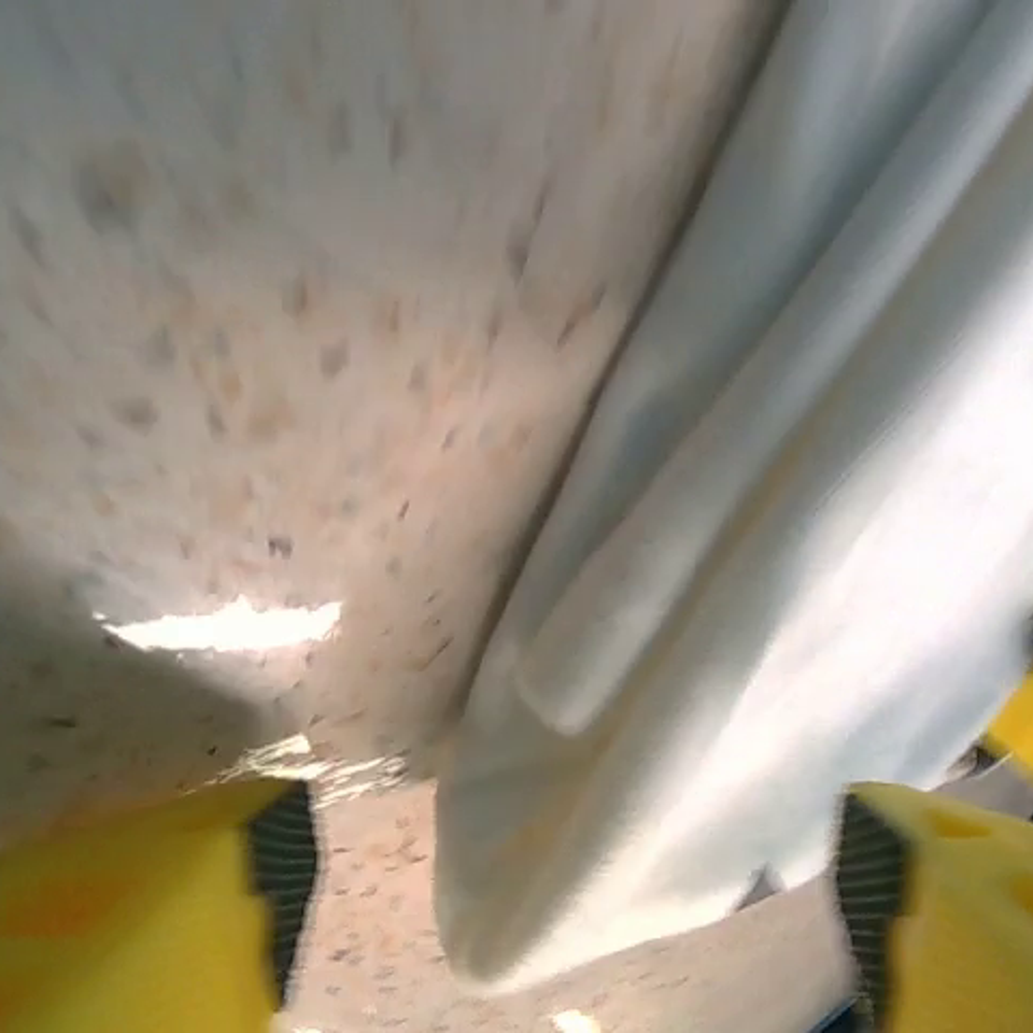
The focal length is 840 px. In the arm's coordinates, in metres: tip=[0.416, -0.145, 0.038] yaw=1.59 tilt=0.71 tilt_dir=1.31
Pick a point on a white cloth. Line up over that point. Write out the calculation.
White cloth: at (967, 235)
Going straight down, the gripper lands at: (447, 691)
Gap right in the picture ≈ 0.066 m
Gap up in the picture ≈ 0.050 m
Picture right, in the arm's axes = (cos(yaw), sin(yaw)) = (cos(1.59), sin(1.59)) = (-0.019, 1.000)
Picture up, in the arm's axes = (-sin(yaw), cos(yaw)) = (-1.000, -0.019)
Move = gap right × picture right + gap up × picture up = 0.066 × (-0.019, 1.000) + 0.050 × (-1.000, -0.019) = (-0.051, 0.065) m
New position = tip + move = (0.416, -0.145) + (-0.051, 0.065) = (0.365, -0.080) m
Distance to move = √((-0.051)² + 0.065²) = 0.083 m
Lined up before the move (within 0.02 m)? 0.083 ≥ 0.02, so no
